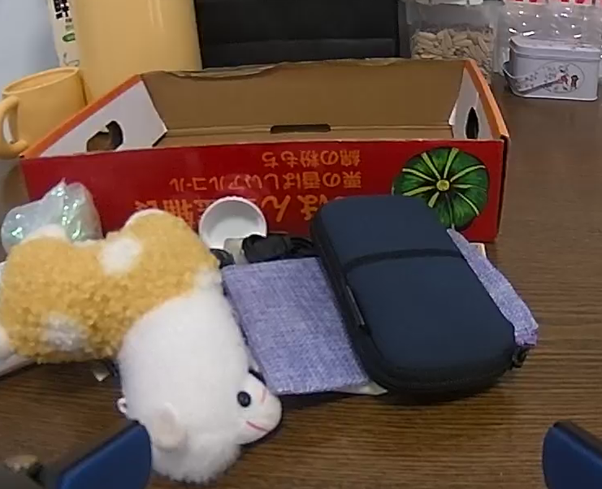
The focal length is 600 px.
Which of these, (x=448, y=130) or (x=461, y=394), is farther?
(x=448, y=130)

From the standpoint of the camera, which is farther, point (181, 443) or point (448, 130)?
point (448, 130)

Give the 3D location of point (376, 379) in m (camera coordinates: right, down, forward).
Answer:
(0.032, 0.057, 0.250)

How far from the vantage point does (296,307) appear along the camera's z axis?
29.4cm

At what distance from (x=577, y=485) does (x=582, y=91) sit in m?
0.651

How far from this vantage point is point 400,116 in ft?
1.869

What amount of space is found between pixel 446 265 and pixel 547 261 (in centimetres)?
10.2

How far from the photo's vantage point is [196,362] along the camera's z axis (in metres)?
0.229

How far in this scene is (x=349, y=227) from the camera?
31.8 centimetres

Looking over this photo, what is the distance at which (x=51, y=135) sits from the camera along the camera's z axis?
433mm

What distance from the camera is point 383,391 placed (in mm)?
265

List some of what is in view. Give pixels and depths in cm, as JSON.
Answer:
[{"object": "navy zip case", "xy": [413, 298], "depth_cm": 26.7}, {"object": "open red cardboard box", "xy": [266, 176], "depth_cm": 37.2}, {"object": "plush sheep", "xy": [153, 322], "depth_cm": 24.0}, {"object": "purple cloth pouch", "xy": [291, 331], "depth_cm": 27.9}]

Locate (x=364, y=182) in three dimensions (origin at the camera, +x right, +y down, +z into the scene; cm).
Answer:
(3.8, -3.8, 36.5)

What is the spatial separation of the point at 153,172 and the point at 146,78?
0.810 ft

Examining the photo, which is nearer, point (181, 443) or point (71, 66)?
point (181, 443)

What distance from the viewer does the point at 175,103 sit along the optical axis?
59.8 centimetres

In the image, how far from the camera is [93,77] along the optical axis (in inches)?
24.87

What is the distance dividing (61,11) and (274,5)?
0.268 metres
